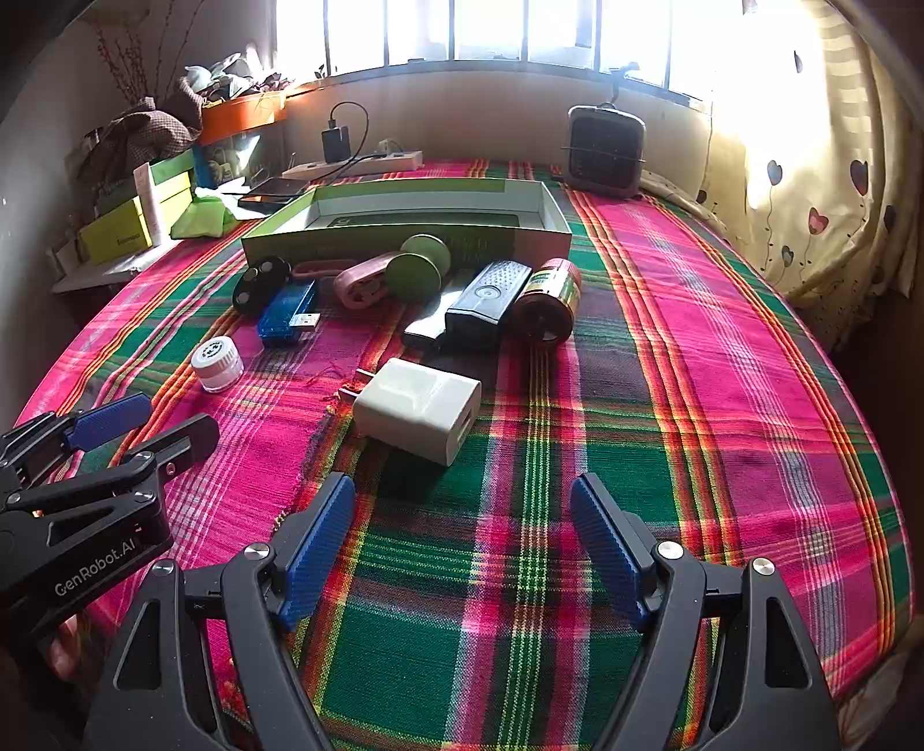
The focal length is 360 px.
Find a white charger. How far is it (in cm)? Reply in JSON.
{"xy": [418, 409], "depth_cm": 12.3}
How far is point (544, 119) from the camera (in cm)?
51.2
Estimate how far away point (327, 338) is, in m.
0.18
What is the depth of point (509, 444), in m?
0.14
